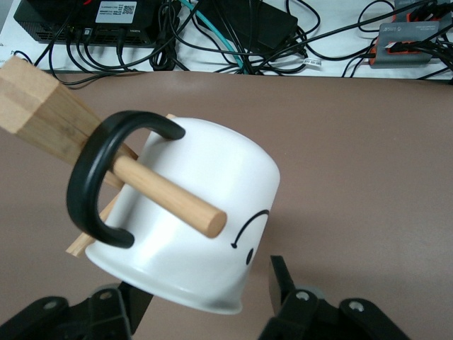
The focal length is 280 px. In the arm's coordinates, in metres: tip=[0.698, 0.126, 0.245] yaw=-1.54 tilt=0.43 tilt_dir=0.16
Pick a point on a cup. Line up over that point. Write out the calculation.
Cup: at (191, 269)
Where the gripper would land: (211, 276)
Gap right in the image: about -0.004 m
Gap up in the image: about 0.004 m
Image right, in the arm's axes = (cos(yaw), sin(yaw)) = (cos(-1.54), sin(-1.54)) = (0.031, -1.000)
Image up, in the arm's axes = (-sin(yaw), cos(yaw)) = (1.000, 0.031)
Move = gap right * image right + gap up * image up = -0.004 * (0.031, -1.000) + 0.004 * (1.000, 0.031) = (0.004, 0.004) m
Target = tip + move = (0.698, 0.126) + (0.004, 0.004) = (0.702, 0.130) m
Length of the move = sqrt(0.004^2 + 0.004^2) = 0.006 m
Already lined up (within 0.02 m)? 0.006 < 0.02, so yes
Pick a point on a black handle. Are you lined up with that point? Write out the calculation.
Black handle: at (95, 161)
Where the gripper would land: (211, 276)
Gap right in the image: about -0.033 m
Gap up in the image: about 0.042 m
Image right, in the arm's axes = (cos(yaw), sin(yaw)) = (cos(-1.54), sin(-1.54)) = (0.031, -1.000)
Image up, in the arm's axes = (-sin(yaw), cos(yaw)) = (1.000, 0.031)
Move = gap right * image right + gap up * image up = -0.033 * (0.031, -1.000) + 0.042 * (1.000, 0.031) = (0.041, 0.034) m
Target = tip + move = (0.698, 0.126) + (0.041, 0.034) = (0.739, 0.160) m
Length of the move = sqrt(0.041^2 + 0.034^2) = 0.053 m
Lined up (within 0.02 m)? 0.053 >= 0.02, so no
